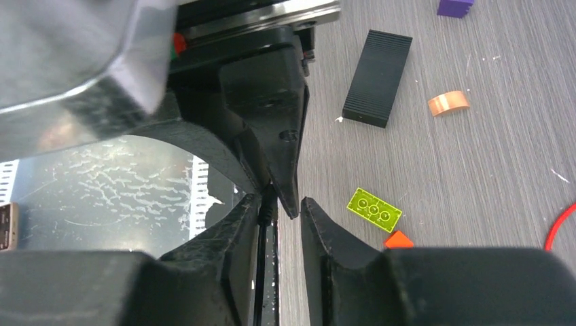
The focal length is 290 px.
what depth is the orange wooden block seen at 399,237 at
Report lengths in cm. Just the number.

36.8

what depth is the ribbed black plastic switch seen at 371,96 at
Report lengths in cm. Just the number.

41.8

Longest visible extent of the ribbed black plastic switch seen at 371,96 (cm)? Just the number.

14.2

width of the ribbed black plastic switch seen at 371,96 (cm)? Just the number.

6.3

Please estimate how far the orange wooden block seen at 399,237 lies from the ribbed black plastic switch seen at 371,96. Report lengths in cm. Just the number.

19.6

